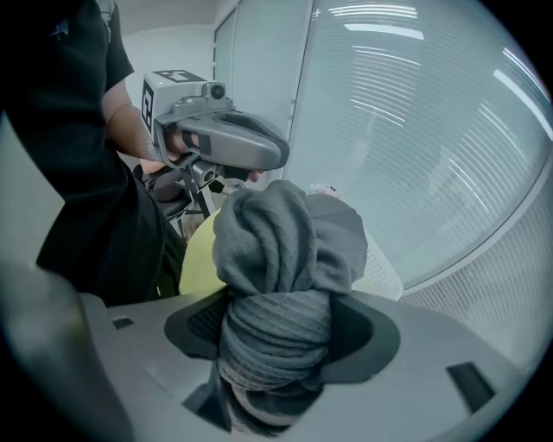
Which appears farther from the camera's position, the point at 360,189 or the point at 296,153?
the point at 296,153

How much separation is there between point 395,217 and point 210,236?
0.803m

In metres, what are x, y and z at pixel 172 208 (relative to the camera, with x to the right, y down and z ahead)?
(-0.923, -0.111, 0.964)

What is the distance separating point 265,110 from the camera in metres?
0.816

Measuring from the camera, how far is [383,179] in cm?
45.6

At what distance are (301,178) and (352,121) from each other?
18.86 inches

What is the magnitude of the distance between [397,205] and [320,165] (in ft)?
1.478

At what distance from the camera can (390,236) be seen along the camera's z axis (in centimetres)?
50.9

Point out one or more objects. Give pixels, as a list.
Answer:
- bunched grey garment [281, 260]

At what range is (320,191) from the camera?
53.0 centimetres

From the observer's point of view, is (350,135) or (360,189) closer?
(350,135)

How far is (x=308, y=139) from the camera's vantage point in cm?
67.9

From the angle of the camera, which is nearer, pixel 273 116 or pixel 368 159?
pixel 368 159

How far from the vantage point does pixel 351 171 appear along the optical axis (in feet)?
1.858

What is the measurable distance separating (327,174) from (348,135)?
240 mm

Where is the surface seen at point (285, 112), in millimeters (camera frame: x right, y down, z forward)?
(51, -688, 686)

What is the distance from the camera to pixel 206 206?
3.333 feet

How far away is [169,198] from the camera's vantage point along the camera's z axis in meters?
0.945
